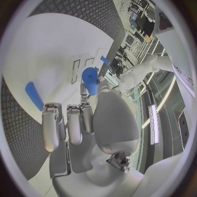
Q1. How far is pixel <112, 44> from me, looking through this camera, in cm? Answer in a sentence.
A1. The distance between the lens and pixel <112, 44> is 25.7cm.

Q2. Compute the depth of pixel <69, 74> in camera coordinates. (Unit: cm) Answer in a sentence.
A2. From the viewpoint of this photo, pixel <69, 74> is 12.1cm away.

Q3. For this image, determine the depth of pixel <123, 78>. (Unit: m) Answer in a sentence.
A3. Pixel <123, 78> is at a depth of 0.344m.

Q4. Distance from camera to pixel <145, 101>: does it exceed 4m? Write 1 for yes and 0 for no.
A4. 0

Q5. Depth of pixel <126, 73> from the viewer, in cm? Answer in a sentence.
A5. Pixel <126, 73> is at a depth of 34.3cm.

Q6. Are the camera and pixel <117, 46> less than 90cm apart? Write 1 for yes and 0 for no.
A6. 1

